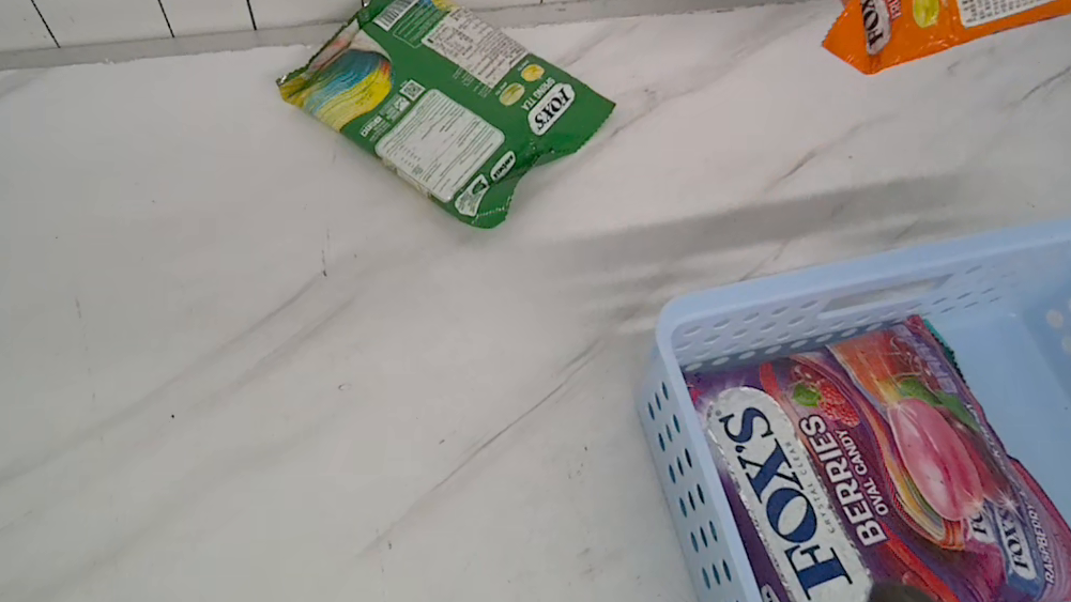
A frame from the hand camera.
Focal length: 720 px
Looking at the green candy bag at (417, 81), how wide is it? Use centimetres. A rough figure will do. approximately 16 cm
